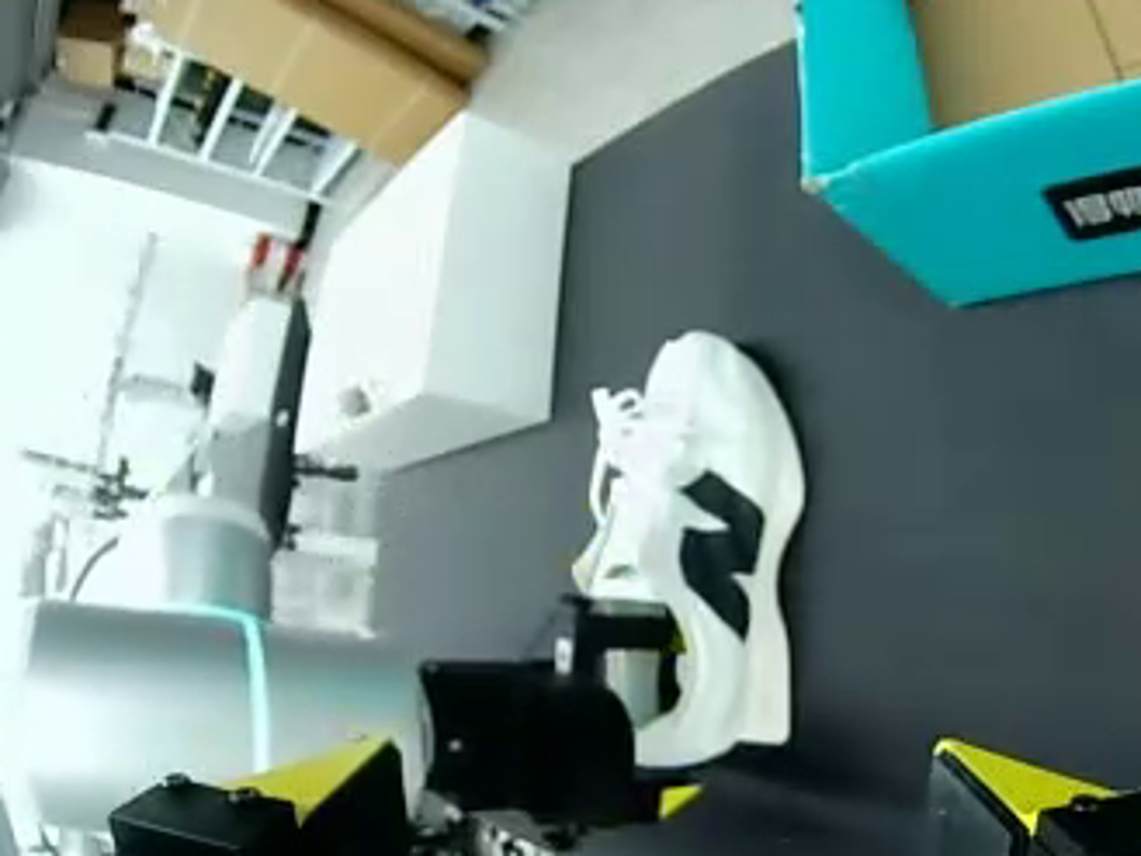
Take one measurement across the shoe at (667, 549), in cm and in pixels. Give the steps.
True size: about 12.1 cm
Endpoints: (592, 545), (783, 557)
Size in the image = sqrt((783 - 592)^2 + (557 - 545)^2) = 191 px
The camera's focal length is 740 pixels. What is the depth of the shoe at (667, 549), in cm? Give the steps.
Depth = focal length * true size / size in the image = 740 * 12.1 / 191 = 46.9 cm
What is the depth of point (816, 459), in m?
0.473
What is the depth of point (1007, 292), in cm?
38.1
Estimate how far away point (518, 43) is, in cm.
281.9
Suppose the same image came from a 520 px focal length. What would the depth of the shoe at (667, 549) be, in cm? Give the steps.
Depth = focal length * true size / size in the image = 520 * 12.1 / 191 = 32.9 cm
